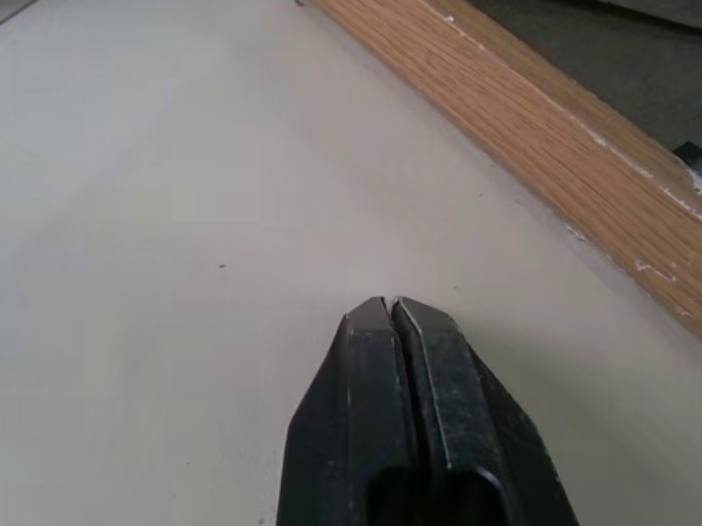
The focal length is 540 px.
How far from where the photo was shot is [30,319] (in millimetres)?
107

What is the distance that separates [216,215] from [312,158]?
0.026 m

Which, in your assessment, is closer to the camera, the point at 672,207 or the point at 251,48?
the point at 672,207

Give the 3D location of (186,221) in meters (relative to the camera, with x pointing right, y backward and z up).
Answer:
(-0.036, -0.117, 0.009)

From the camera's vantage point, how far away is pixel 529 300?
11.3cm

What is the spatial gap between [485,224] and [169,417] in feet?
0.255

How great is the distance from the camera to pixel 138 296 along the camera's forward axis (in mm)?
110

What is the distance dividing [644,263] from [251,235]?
3.17 inches

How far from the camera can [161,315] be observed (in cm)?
10.8

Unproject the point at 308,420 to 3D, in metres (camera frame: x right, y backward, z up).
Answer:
(-0.005, -0.065, -0.019)

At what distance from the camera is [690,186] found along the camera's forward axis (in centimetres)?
9.9

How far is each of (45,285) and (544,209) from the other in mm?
109

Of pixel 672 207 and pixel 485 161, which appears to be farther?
pixel 485 161

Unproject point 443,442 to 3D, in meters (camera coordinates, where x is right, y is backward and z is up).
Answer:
(0.011, -0.062, -0.021)

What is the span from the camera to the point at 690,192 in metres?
0.098

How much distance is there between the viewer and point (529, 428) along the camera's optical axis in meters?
0.065

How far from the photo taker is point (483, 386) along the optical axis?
6.9cm

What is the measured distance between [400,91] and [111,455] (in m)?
0.101

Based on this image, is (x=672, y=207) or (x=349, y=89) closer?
(x=672, y=207)

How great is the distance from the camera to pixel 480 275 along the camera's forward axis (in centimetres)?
11.6
